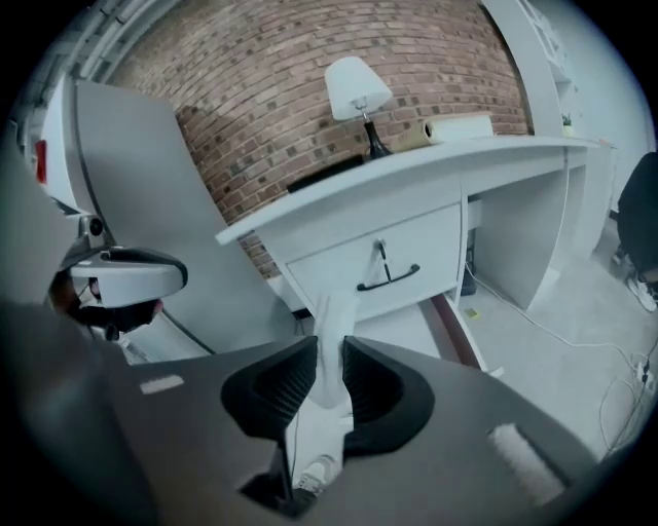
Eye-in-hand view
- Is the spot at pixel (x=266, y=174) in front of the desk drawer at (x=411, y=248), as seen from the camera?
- No.
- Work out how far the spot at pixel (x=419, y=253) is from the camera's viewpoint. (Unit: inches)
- About 9.8 inches.
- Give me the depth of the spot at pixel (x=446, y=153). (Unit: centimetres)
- About 11.9 centimetres.
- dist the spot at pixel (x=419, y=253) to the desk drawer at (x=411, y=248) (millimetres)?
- About 22 millimetres.
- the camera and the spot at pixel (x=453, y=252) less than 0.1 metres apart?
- No.
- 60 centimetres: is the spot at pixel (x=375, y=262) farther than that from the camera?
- No.
